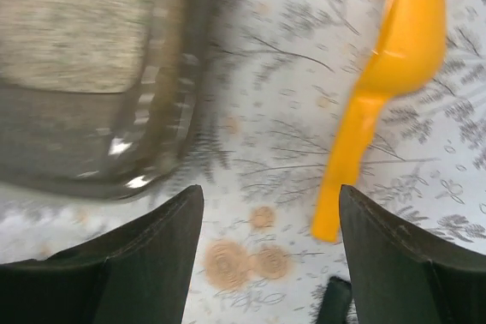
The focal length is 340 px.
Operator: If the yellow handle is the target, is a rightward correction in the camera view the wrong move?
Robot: no
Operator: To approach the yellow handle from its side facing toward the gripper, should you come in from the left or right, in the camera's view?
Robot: left
